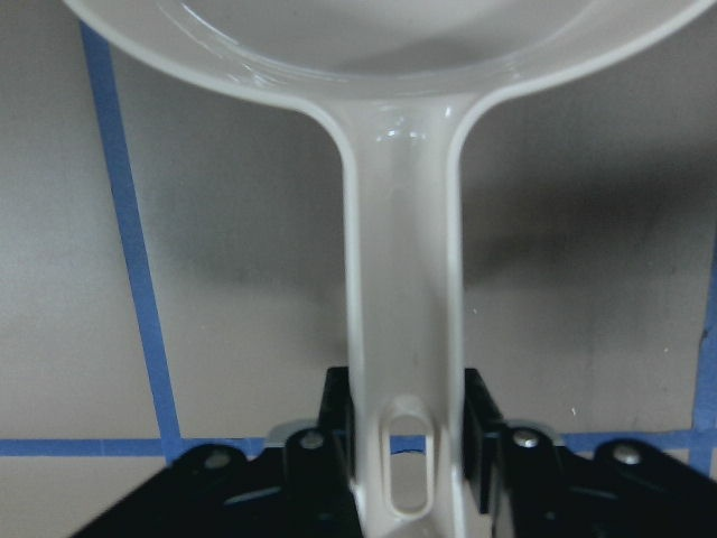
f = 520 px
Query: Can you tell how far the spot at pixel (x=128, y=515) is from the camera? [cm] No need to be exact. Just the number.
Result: 9
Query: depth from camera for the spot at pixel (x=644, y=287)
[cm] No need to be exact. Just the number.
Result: 21
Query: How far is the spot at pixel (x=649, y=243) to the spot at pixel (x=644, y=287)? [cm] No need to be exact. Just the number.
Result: 2
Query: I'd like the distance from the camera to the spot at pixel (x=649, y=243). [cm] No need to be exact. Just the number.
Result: 21
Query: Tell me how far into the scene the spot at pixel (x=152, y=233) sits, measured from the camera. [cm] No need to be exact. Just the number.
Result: 22
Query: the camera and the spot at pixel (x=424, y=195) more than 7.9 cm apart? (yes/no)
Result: Yes.
